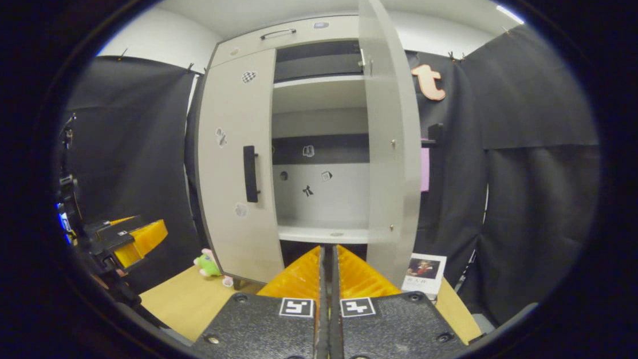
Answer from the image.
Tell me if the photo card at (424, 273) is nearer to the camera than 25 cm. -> no
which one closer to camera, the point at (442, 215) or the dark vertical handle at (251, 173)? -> the dark vertical handle at (251, 173)
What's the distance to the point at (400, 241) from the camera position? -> 14.4 cm
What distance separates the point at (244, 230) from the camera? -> 47.2 cm
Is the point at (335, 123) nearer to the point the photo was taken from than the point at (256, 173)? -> no
